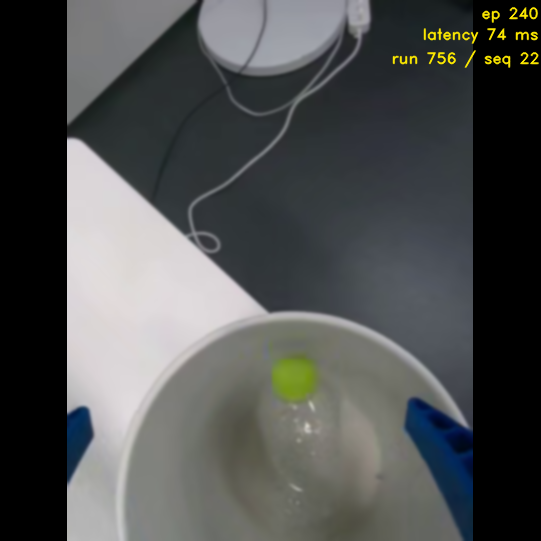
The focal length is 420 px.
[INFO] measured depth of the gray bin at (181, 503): 29.3 cm.
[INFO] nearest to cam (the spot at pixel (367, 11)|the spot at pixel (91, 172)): The spot at pixel (91, 172).
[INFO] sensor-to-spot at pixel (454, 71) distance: 147.1 cm.
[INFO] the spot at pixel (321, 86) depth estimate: 150.9 cm.
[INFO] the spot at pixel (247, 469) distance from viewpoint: 42.4 cm.
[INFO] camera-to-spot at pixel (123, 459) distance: 23.9 cm.
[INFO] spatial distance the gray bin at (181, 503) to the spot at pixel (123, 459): 8.3 cm.
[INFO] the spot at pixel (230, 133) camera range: 147.6 cm.
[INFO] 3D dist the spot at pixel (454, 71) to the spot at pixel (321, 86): 44.9 cm.
